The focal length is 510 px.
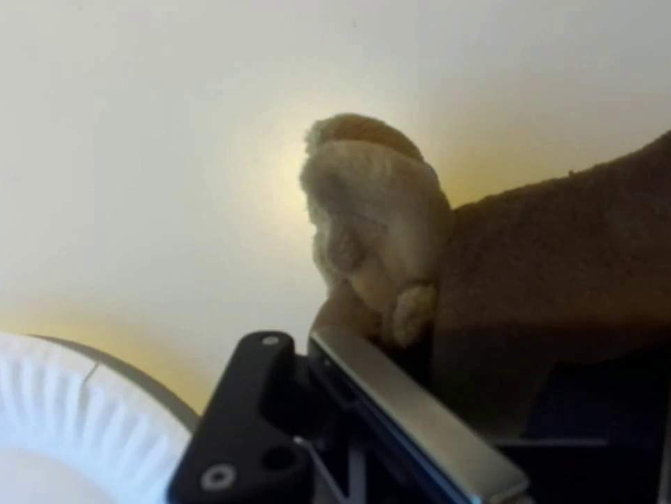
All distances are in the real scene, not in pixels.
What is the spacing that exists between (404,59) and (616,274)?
99 millimetres

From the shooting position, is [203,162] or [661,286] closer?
[661,286]

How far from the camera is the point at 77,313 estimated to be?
0.19 m

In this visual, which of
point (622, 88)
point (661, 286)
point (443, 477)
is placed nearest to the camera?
point (443, 477)

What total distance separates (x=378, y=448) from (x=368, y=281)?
0.130 feet

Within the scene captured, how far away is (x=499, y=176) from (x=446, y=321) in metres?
0.07

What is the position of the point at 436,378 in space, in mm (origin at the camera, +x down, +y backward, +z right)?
(27, -110, 22)

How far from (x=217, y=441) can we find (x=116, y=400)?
10.1 centimetres

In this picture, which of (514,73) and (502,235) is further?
(514,73)

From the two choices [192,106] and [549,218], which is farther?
[192,106]

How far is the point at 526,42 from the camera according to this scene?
154 millimetres

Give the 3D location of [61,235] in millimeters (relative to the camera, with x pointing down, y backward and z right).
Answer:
(-6, -190, -96)

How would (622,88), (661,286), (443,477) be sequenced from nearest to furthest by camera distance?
(443,477), (661,286), (622,88)

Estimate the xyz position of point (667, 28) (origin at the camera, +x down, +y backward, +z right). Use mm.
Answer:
(-66, -144, 98)

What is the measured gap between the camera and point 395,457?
3.33 inches

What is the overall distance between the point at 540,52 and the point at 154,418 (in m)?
0.17

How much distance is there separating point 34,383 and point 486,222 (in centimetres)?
15.6

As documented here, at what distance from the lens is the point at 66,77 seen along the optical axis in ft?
0.62

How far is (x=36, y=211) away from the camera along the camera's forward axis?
7.57 inches

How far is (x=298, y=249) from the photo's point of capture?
0.17 m

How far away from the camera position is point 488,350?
4.13 inches

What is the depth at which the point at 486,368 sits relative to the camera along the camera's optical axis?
106mm

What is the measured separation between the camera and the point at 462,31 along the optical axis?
0.16 meters
